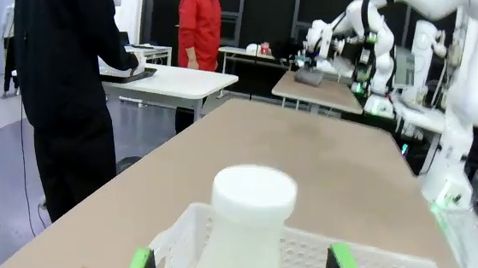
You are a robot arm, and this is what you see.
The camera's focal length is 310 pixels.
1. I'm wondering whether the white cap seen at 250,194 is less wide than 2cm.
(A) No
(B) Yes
A
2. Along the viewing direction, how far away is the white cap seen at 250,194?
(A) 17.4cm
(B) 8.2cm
A
